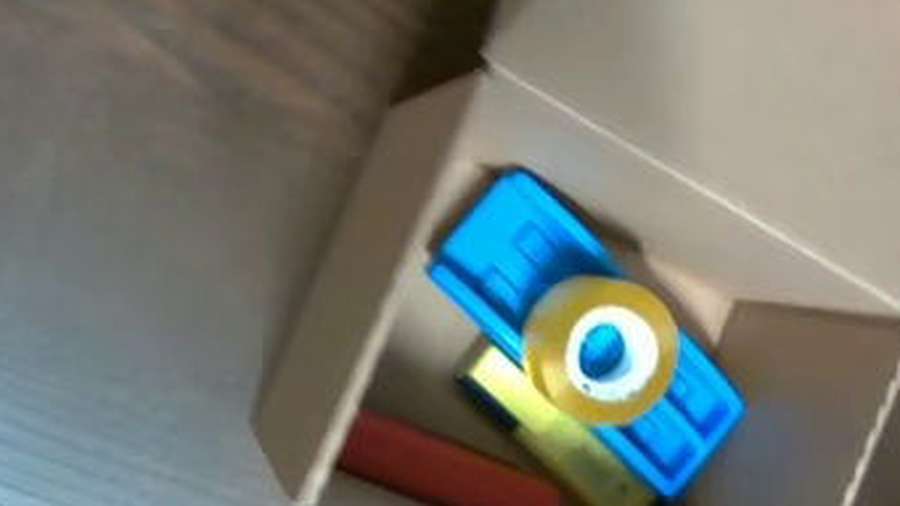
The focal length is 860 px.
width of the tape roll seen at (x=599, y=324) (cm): 5.7
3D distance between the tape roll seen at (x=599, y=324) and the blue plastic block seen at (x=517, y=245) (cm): 4.3
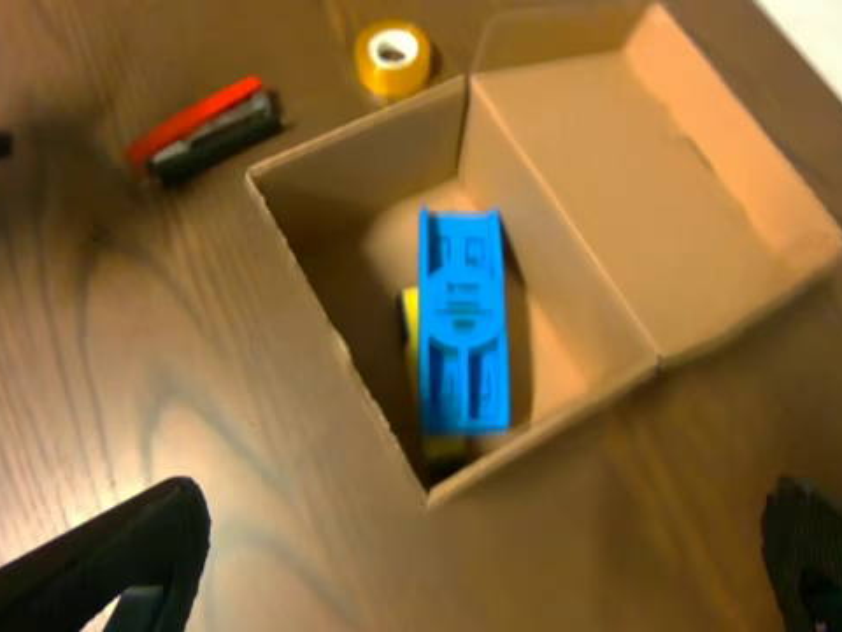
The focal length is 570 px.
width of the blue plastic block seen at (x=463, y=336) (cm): 5.2
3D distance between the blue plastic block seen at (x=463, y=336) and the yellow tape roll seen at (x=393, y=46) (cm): 23.8
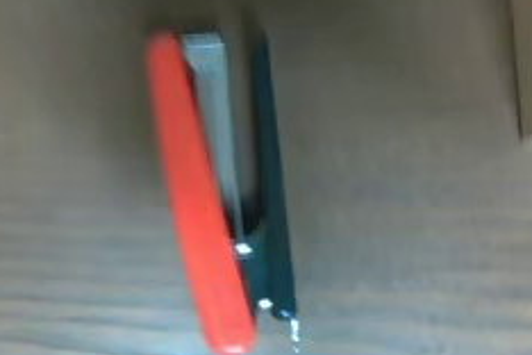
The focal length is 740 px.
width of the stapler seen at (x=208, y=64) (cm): 3.6
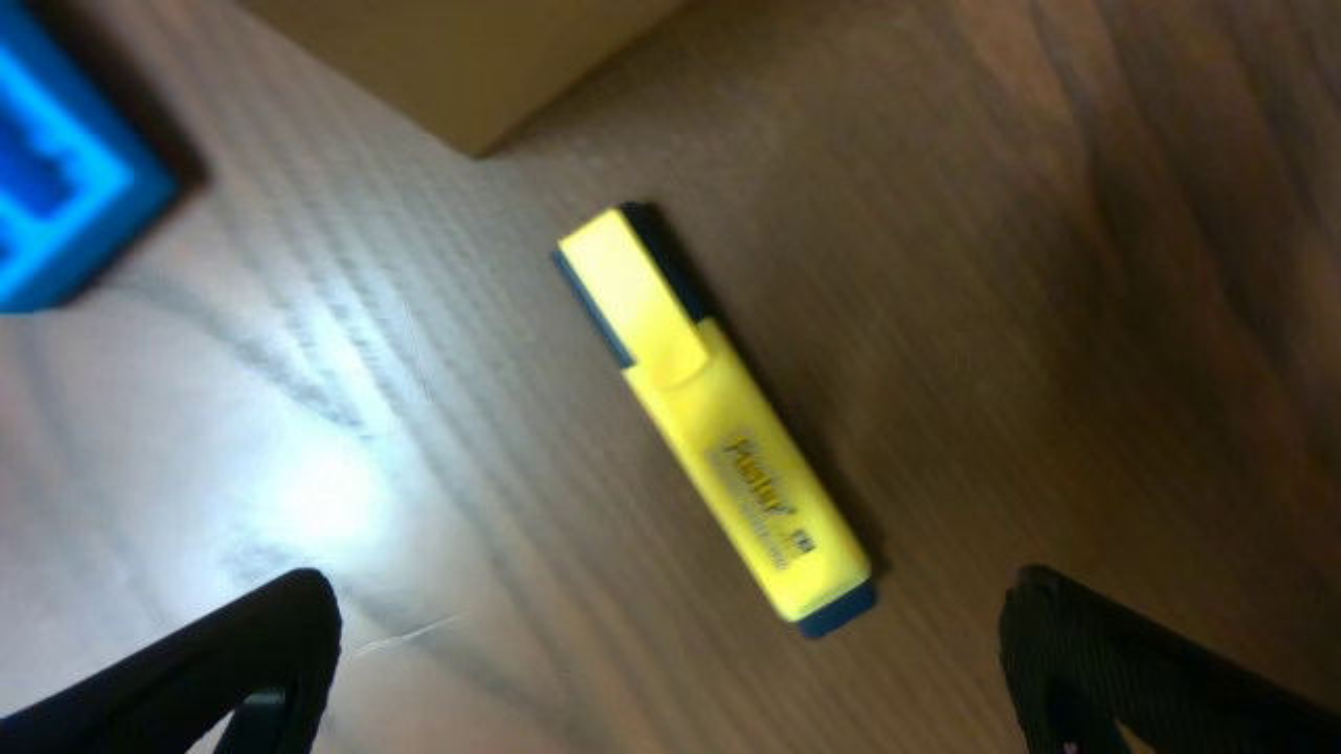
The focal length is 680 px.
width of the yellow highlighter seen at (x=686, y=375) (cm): 2.5
